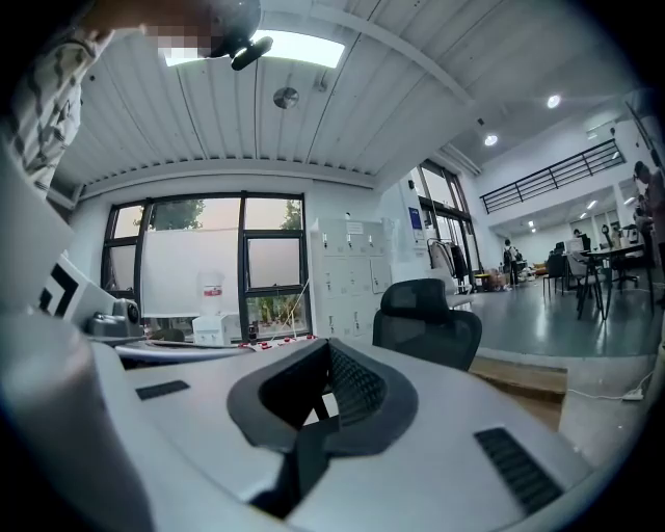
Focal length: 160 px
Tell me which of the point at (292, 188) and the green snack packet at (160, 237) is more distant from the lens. I can't see the green snack packet here.
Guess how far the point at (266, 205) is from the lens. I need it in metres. approx. 2.30m
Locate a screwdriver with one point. I don't see a screwdriver.
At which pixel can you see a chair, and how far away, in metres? (426, 323), 0.57m
